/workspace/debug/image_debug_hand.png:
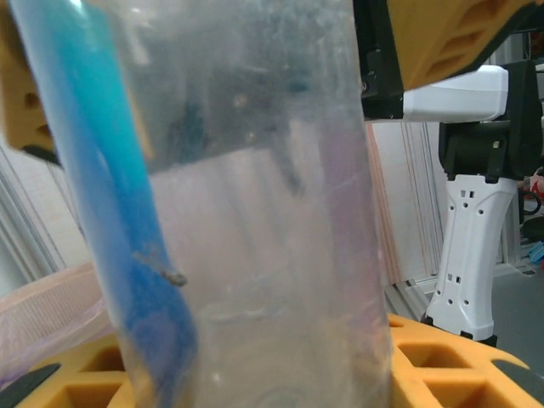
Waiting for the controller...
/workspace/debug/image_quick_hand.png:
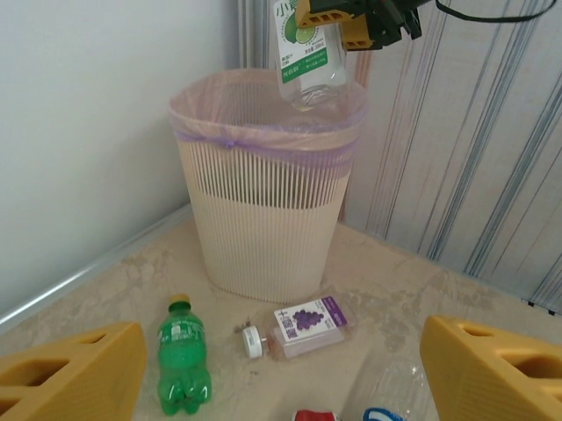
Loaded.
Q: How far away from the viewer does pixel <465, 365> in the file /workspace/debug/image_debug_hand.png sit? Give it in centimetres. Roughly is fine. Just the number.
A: 6
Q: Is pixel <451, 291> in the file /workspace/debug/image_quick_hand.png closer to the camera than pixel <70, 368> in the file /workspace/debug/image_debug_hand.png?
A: No
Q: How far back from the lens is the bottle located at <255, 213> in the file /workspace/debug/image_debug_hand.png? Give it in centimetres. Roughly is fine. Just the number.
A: 6
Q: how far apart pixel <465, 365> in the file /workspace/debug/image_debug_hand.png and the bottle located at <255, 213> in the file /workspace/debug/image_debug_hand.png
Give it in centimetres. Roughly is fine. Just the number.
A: 5
